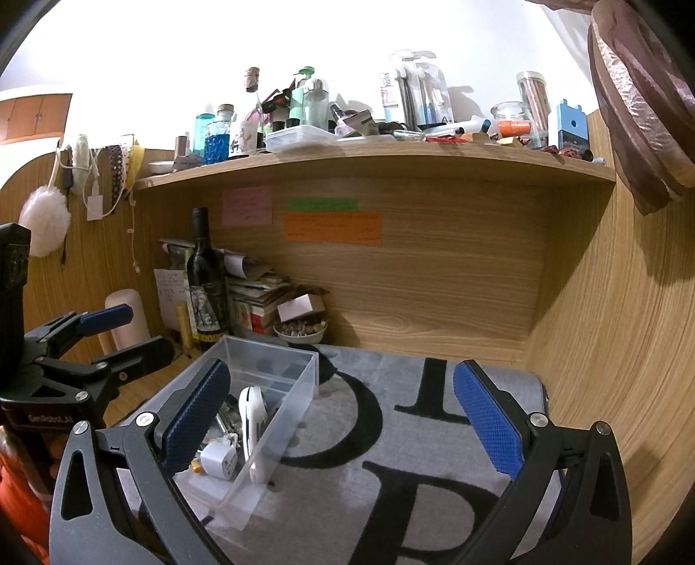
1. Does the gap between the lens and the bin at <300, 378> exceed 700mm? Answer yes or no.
No
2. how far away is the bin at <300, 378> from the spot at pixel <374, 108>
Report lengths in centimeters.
The distance is about 45.1cm.
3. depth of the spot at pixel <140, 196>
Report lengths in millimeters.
It's about 426mm away.
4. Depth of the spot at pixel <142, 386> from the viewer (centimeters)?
It's roughly 37.0cm from the lens.
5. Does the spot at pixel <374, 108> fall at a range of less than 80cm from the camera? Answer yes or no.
Yes
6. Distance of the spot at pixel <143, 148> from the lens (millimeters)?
Maybe 386mm.
